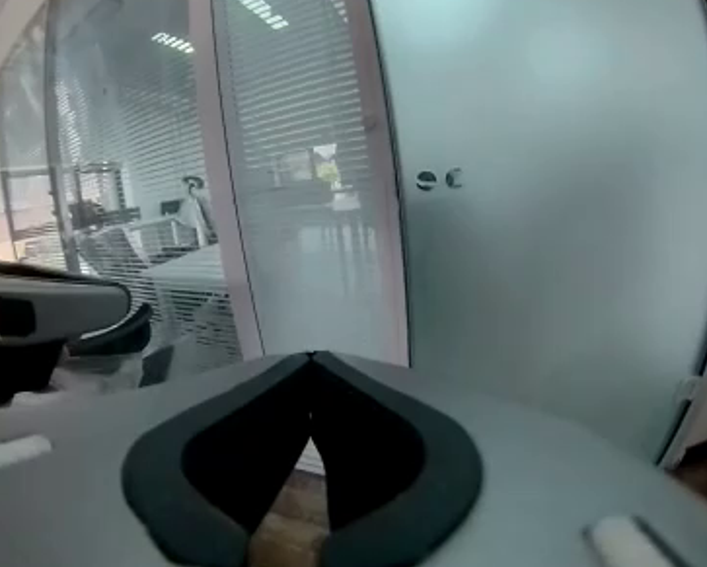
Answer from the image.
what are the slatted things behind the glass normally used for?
they're blinds, used for blocking light and giving privacy.
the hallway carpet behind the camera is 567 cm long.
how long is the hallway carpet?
the hallway carpet is 567 cm long.
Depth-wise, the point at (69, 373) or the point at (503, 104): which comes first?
point at (69, 373)
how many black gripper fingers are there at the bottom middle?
there are two black gripper fingers.
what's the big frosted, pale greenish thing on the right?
it's a frosted glass panel that looks like a door.
